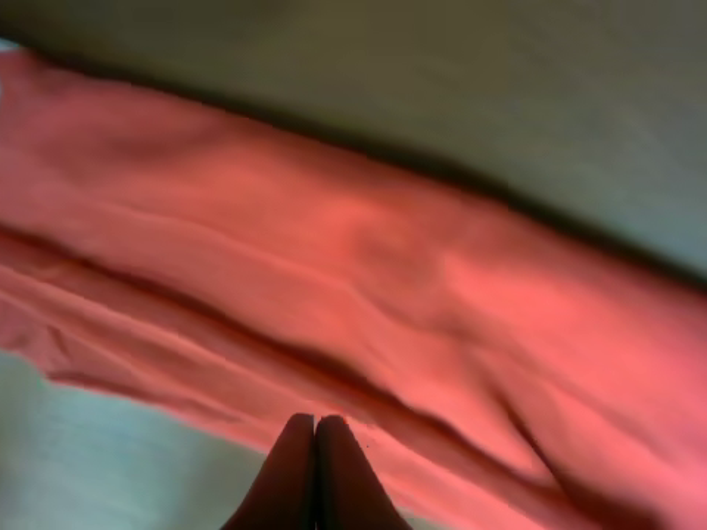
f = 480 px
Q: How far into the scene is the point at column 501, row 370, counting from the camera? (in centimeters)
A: About 18.6 centimeters.
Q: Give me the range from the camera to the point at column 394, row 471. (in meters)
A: I'd say 0.205 meters.
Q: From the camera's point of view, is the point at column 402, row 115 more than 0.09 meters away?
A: Yes
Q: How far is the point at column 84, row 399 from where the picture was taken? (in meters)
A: Roughly 0.272 meters from the viewpoint.
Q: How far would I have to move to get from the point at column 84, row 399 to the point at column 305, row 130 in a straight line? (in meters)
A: About 0.215 meters apart.
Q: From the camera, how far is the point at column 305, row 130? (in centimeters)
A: Maybe 18.0 centimeters.
